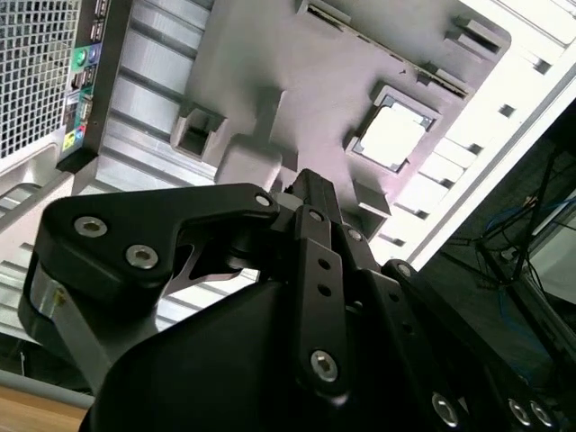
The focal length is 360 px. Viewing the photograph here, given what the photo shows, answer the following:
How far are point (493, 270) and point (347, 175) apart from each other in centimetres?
99.2

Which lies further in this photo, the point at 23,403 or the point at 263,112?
the point at 23,403

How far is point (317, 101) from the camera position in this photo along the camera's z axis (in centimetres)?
30.1

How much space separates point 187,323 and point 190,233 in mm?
31

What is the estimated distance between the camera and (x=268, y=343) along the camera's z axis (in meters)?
0.07

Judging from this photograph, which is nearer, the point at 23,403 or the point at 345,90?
the point at 345,90

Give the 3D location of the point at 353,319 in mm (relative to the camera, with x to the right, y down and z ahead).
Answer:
(17, 27, 92)

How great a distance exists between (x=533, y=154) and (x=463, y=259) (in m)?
0.45

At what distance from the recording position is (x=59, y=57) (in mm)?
228

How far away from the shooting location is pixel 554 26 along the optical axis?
10.66 inches

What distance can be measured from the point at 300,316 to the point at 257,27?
0.856ft

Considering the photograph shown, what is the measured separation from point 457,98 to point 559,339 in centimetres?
103.4

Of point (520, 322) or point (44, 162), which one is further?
point (520, 322)

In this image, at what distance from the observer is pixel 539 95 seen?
29.8 cm

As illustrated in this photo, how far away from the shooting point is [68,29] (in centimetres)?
22.4

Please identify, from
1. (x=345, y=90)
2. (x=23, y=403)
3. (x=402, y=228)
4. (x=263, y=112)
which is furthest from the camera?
(x=23, y=403)

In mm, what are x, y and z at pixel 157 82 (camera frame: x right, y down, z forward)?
(-111, -112, 304)

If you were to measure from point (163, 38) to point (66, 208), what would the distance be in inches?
10.11

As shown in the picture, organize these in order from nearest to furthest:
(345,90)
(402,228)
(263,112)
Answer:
(263,112) < (345,90) < (402,228)

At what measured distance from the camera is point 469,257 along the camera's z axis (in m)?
1.38

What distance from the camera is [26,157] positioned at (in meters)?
0.24

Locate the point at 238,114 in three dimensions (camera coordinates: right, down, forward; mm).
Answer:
(-42, -86, 310)

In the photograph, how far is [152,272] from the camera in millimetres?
73
